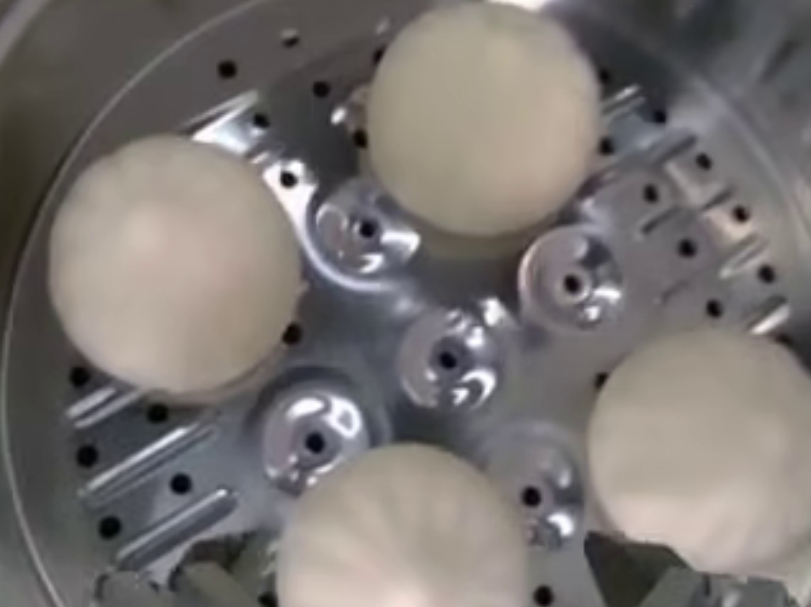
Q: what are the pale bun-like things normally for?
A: eating
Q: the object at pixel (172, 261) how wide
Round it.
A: About 7 cm.
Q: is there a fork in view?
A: No, there's no fork in view.
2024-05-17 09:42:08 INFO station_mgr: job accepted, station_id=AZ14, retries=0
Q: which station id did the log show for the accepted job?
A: AZ14
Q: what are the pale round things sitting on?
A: shiny metal tray with holes
